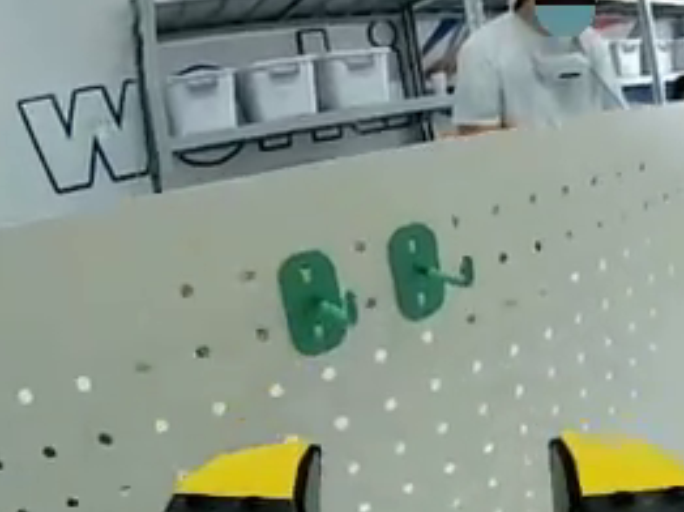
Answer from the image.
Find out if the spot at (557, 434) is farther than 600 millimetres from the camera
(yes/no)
No.

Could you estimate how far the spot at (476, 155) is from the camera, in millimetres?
260 millimetres.

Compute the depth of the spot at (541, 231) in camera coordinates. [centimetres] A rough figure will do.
28 centimetres.

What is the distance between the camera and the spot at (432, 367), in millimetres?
263 millimetres.

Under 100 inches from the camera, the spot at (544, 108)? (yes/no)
Yes.

